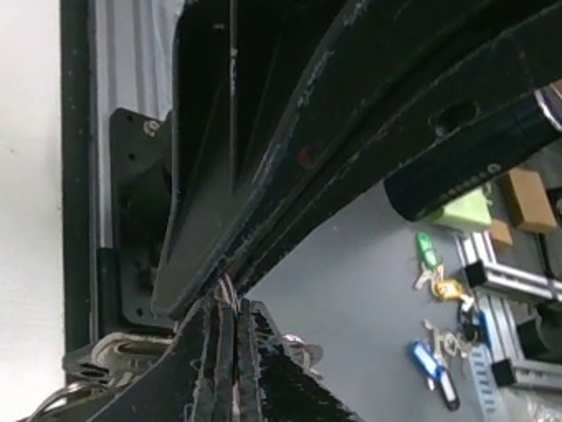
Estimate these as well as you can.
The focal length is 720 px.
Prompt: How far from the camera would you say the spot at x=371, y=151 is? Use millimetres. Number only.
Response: 157

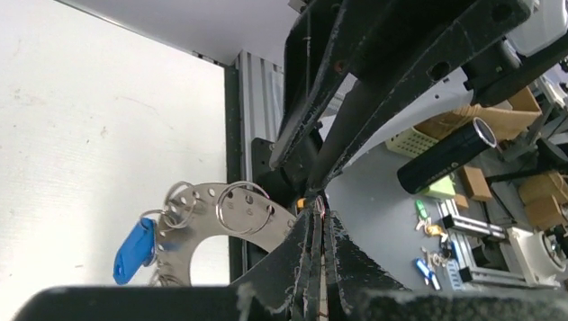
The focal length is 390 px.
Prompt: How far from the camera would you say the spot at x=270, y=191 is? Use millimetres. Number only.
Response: 586

